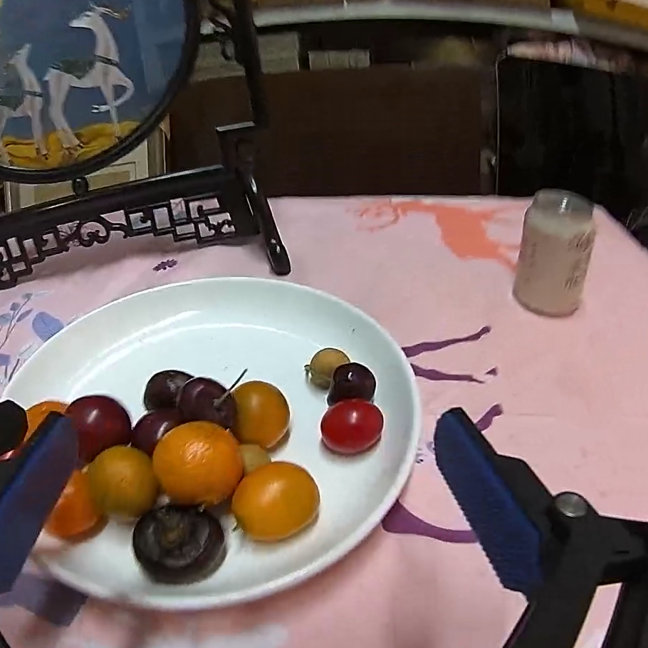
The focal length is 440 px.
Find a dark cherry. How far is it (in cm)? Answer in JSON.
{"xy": [354, 383], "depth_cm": 23.6}
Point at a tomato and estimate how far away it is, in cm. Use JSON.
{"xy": [349, 424], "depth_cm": 21.5}
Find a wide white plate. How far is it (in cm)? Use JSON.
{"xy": [215, 328], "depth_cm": 33.3}
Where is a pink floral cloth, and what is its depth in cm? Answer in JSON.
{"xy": [626, 402], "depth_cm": 20.8}
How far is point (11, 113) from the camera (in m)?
0.363
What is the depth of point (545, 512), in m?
0.065
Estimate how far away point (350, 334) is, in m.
0.290
